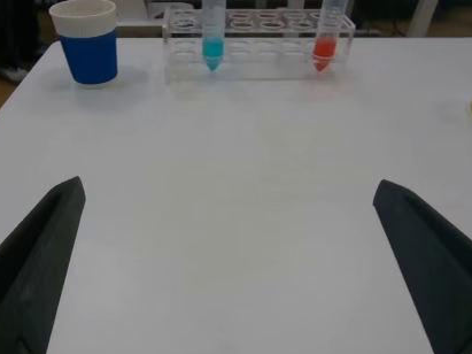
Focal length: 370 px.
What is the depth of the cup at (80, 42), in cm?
43.9
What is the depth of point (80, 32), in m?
0.42
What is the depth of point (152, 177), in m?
0.35
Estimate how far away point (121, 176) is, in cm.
35.2
